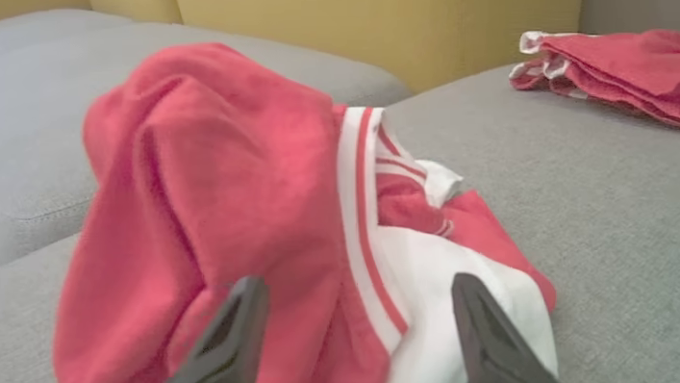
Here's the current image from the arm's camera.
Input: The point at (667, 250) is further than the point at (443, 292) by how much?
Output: 64 mm
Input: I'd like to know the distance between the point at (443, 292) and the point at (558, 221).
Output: 122 mm
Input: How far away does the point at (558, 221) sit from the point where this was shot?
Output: 240 mm
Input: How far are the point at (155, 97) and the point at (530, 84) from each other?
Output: 378 mm
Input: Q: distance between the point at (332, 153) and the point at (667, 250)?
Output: 174 mm
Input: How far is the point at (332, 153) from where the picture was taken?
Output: 152 mm
